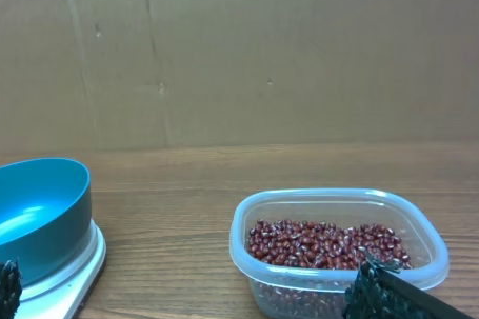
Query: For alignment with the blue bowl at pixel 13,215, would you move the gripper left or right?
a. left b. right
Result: a. left
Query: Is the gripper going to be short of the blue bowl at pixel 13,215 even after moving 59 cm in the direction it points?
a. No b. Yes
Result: a. No
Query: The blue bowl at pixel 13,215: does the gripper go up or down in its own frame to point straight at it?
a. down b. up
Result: a. down
